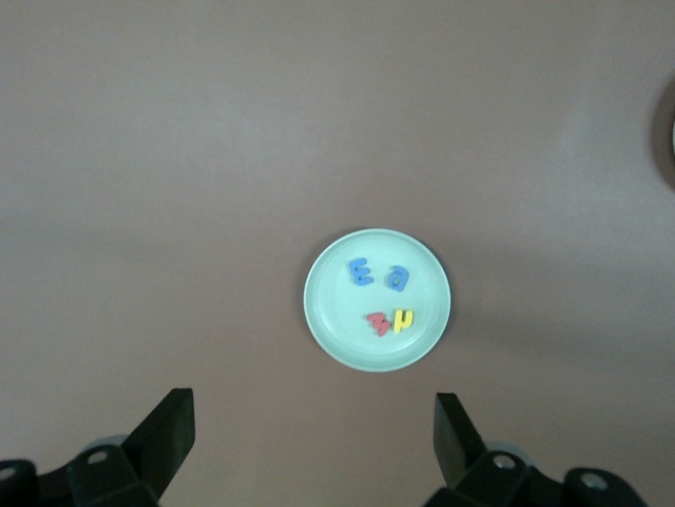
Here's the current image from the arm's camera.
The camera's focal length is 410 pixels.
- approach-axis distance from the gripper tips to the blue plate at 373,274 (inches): 16.3
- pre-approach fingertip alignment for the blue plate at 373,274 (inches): 2.2 right, 0.1 up
